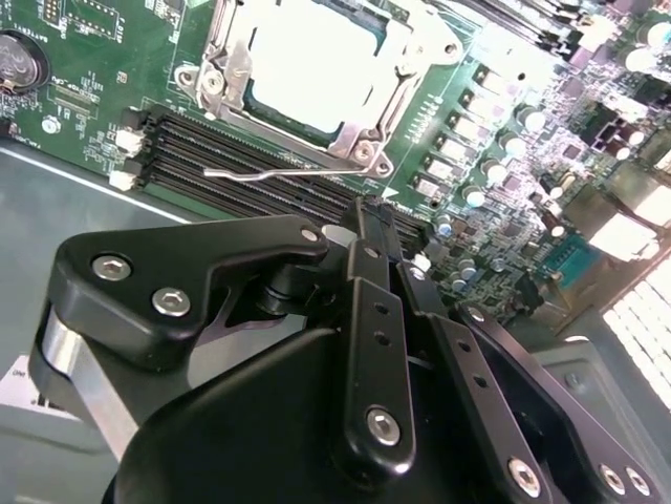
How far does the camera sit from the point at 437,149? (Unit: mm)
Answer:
That's 183 millimetres.
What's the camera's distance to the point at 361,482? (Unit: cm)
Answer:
The depth is 6.0 centimetres.
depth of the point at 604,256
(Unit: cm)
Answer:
Close to 20.0 centimetres.
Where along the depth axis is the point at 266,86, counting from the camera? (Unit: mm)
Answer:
That's 168 millimetres.
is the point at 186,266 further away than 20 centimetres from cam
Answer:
nope
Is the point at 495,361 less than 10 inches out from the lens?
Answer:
yep
